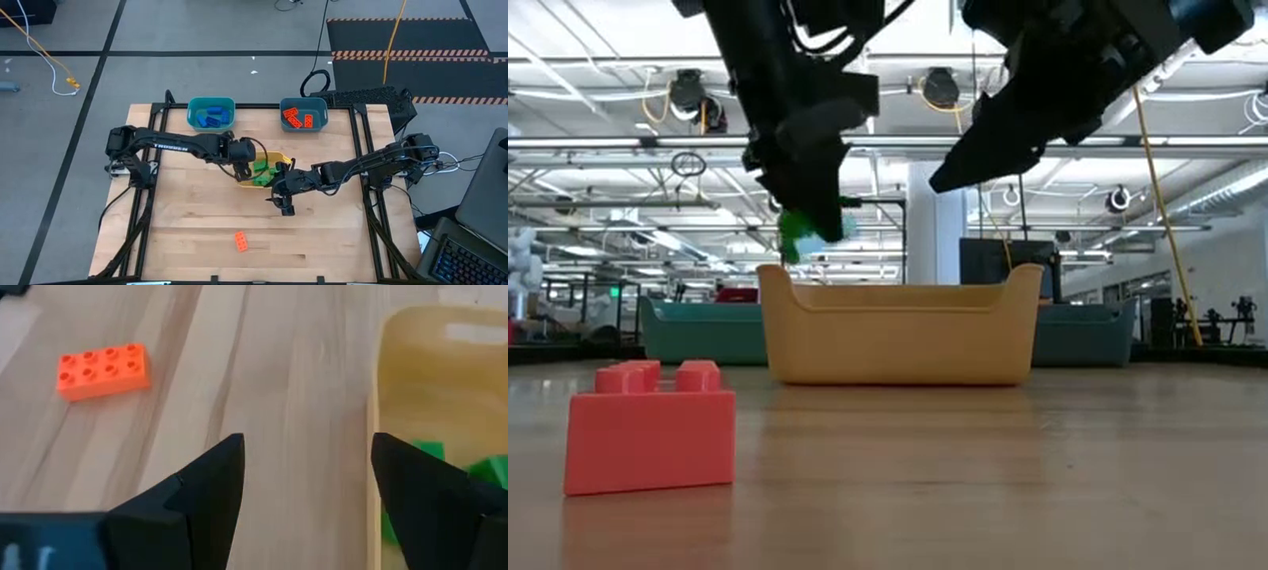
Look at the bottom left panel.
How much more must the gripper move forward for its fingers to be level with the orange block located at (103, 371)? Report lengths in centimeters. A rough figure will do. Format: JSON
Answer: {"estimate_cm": 13}
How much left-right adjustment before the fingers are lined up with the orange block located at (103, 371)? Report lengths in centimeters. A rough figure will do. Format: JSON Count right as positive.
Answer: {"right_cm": -14}
